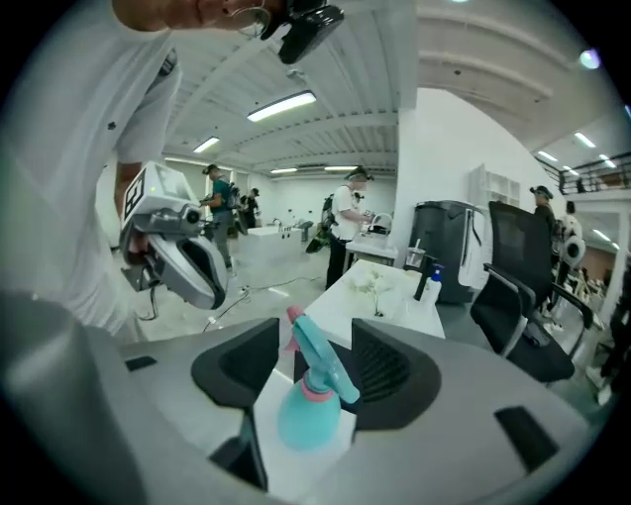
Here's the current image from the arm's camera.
Question: What's the z-distance of the surface at 375,117 from the camera? Use a full sentence.
Answer: The surface at 375,117 sits 1.86 meters from the camera.

Question: Camera-to-surface at 306,130 range? Use a full sentence.
Answer: From the look of it, the surface at 306,130 is 2.50 meters from the camera.

Question: Find the distance between the surface at 311,182 and the surface at 426,136. Use a full sentence.
Answer: The actual distance between the surface at 311,182 and the surface at 426,136 is close to 3.89 meters.

Question: what is distance of the surface at 378,159 to the camera
Use a full sentence.
Answer: Measured from the camera, the surface at 378,159 is 3.64 meters away.

Question: Need the closer of the surface at 259,127 and the surface at 311,182 to the camera. Use a full sentence.
Answer: For the surface at 259,127 versus the surface at 311,182, closer to the camera is the surface at 259,127.

Question: Are the camera and the surface at 426,136 more than 0.9 meters apart?
Answer: Yes

